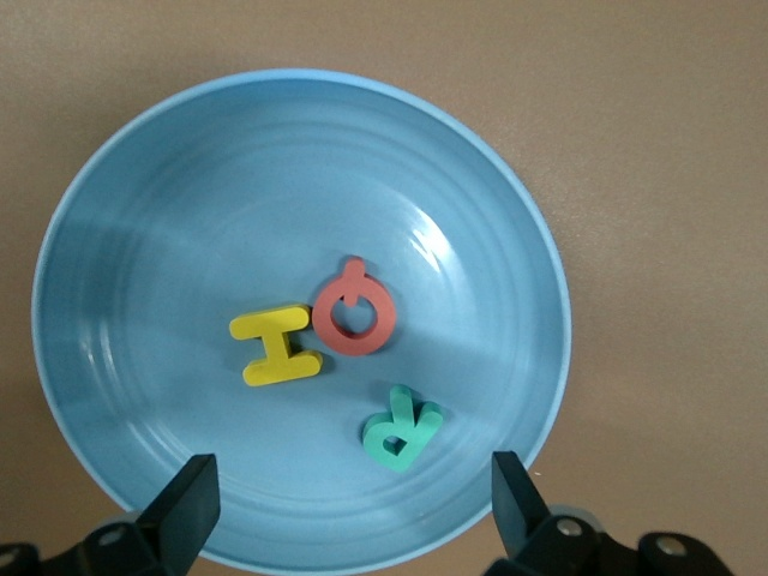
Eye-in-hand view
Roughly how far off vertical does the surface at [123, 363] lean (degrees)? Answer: 67 deg
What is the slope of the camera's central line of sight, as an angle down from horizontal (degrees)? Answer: 77 deg
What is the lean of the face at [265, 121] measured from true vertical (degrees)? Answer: 52 deg
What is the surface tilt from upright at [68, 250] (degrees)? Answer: 43 deg
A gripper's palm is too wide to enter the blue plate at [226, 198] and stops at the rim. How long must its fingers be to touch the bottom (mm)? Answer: 23 mm
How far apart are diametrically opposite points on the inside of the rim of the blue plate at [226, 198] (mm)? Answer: 189 mm
